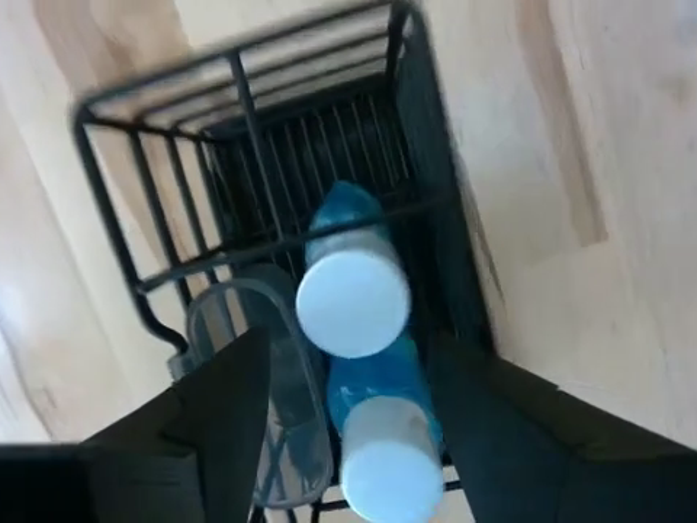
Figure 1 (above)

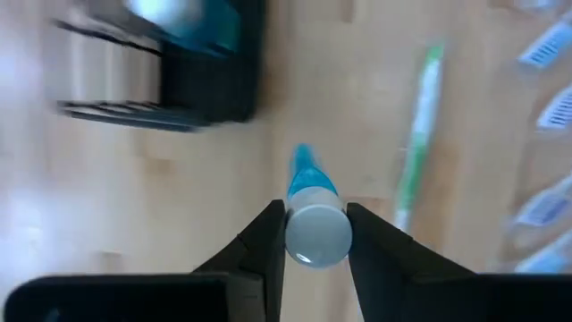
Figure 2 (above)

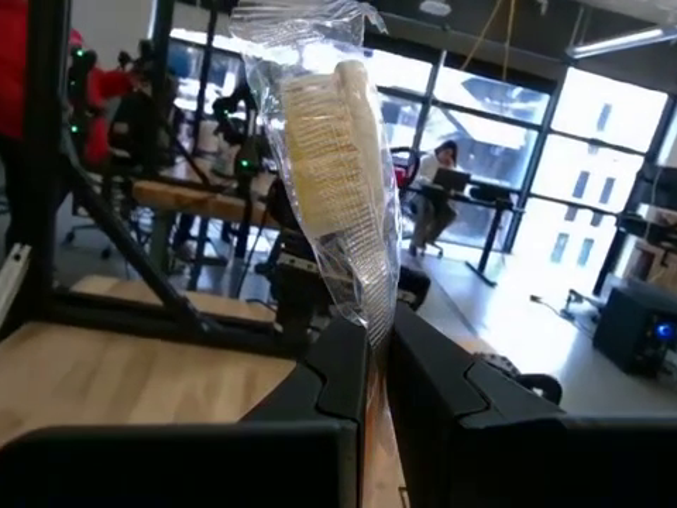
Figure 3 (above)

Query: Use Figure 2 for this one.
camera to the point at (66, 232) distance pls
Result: Approximately 0.305 metres.
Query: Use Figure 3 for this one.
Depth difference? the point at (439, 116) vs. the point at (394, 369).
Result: The point at (439, 116) is 4.241 metres farther back.
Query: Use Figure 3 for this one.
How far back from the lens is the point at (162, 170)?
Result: Around 1.783 metres.
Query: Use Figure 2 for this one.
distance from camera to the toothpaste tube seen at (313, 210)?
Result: Roughly 0.089 metres from the viewpoint.
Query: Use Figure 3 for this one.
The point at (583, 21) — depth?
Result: The camera is 4.107 metres from the point at (583, 21).
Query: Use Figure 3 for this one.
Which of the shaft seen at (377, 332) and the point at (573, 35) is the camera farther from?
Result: I think the point at (573, 35).
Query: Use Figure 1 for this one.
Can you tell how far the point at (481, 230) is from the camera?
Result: Close to 0.205 metres.
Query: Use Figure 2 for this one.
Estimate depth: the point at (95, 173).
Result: Around 0.293 metres.
